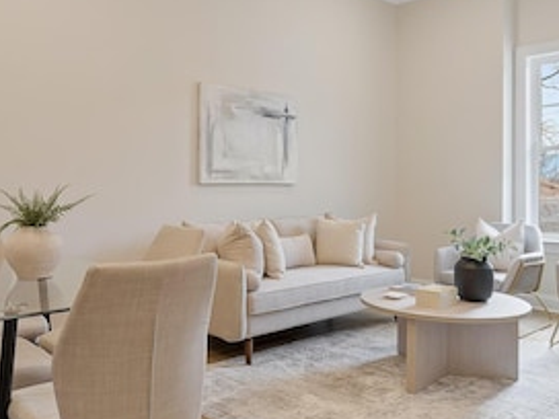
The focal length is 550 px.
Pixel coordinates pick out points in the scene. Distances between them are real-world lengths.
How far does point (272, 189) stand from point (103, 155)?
163 cm

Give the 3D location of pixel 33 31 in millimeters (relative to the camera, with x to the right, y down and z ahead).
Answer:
(-1556, -1124, 3382)

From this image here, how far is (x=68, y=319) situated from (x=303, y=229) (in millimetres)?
3606

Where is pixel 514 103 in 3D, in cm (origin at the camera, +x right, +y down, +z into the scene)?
(221, -101, 536)

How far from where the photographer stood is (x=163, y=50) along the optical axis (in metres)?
4.05

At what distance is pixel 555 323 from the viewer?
15.1 ft

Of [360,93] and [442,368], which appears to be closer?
[442,368]

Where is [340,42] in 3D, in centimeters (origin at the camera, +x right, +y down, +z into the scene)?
(58, -165, 544)

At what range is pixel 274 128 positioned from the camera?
189 inches

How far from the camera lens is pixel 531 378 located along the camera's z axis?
3.36 metres

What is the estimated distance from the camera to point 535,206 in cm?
540

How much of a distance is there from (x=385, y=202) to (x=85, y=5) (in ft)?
11.9

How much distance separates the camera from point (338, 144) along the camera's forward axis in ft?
18.0

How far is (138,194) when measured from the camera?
392 cm

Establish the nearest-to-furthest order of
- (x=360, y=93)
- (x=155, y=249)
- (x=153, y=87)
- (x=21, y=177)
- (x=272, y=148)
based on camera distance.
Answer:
(x=155, y=249)
(x=21, y=177)
(x=153, y=87)
(x=272, y=148)
(x=360, y=93)

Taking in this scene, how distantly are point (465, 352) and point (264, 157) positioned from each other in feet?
7.38

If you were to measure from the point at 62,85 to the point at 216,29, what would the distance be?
55.5 inches

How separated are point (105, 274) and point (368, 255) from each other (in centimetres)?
376

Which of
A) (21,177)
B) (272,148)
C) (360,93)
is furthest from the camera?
(360,93)

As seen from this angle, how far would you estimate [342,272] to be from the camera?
172 inches

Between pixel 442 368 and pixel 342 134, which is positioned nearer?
pixel 442 368

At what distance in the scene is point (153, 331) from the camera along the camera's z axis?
1.39 meters

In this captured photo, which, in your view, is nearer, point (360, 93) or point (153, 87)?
point (153, 87)
